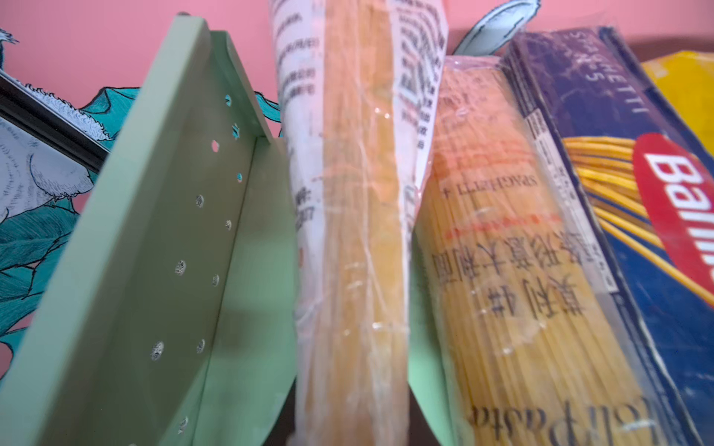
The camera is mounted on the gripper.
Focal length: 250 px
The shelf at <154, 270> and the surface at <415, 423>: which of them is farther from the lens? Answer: The shelf at <154, 270>
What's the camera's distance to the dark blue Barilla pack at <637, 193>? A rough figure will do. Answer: Around 11 cm
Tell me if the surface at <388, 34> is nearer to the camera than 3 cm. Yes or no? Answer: No
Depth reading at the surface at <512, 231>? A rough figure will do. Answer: Around 11 cm
